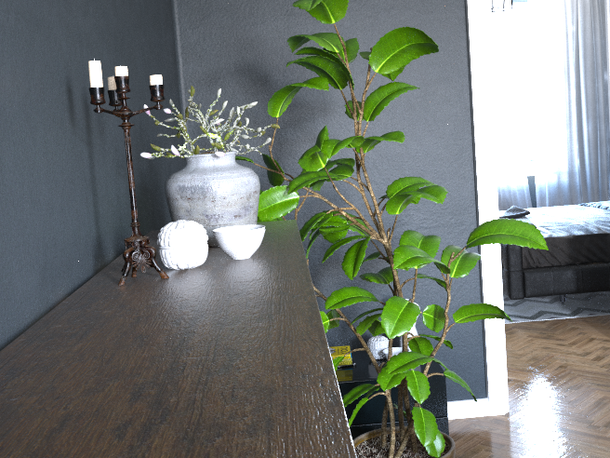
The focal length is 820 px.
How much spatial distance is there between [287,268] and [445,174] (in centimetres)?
238

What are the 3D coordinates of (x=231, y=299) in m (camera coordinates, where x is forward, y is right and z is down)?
(1.40, -0.12, 0.12)

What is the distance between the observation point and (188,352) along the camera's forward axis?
108 cm

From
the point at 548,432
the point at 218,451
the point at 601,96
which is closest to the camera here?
the point at 218,451

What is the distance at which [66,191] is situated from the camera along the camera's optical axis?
5.44 ft

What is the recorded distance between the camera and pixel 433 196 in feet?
8.71

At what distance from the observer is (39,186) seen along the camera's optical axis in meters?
1.47

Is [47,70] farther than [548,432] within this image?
No

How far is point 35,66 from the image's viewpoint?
1501 mm

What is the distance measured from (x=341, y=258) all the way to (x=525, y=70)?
5677 millimetres

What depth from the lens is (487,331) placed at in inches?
156

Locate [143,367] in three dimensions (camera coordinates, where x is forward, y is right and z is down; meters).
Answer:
(1.02, -0.20, 0.17)

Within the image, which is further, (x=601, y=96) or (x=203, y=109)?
(x=601, y=96)

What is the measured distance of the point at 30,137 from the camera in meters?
1.44

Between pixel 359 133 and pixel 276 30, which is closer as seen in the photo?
pixel 359 133

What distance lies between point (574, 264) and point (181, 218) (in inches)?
174

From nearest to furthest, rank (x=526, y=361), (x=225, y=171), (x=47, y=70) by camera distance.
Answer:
(x=47, y=70)
(x=225, y=171)
(x=526, y=361)

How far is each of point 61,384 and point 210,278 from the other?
2.15 ft

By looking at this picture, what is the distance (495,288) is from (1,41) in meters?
3.03

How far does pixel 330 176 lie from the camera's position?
277cm

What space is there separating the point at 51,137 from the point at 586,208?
19.9ft

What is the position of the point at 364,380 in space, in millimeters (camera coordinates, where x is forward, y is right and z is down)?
(3469, 248, 632)

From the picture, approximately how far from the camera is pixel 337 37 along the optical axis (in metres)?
2.93
